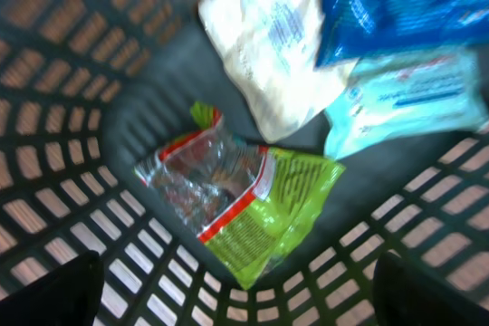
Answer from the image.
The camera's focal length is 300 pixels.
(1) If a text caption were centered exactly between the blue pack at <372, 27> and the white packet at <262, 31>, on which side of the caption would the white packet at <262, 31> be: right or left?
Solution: left
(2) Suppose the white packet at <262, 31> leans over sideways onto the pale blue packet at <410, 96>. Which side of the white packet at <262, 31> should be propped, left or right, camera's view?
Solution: right
